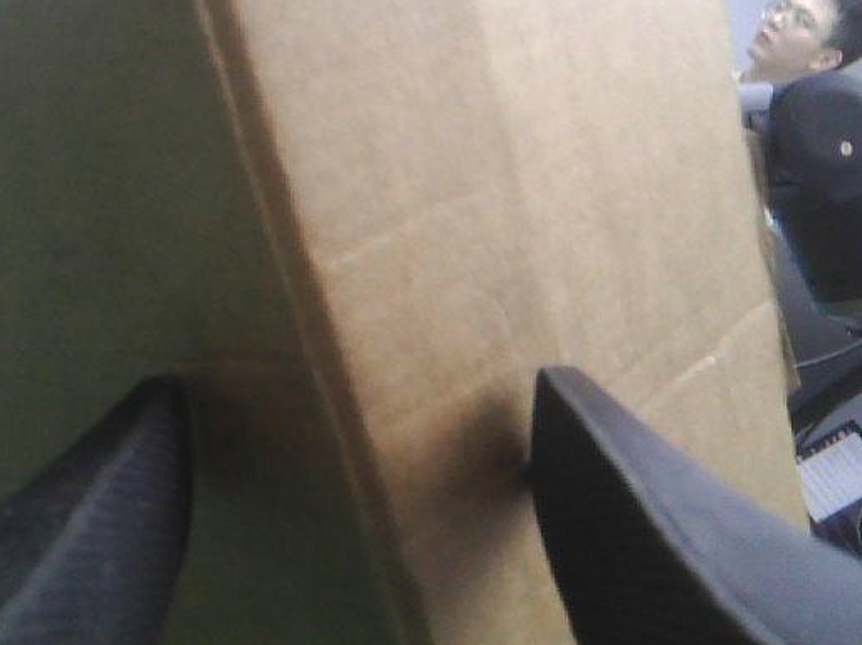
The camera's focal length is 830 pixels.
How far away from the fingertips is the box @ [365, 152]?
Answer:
The gap is 0.041m.
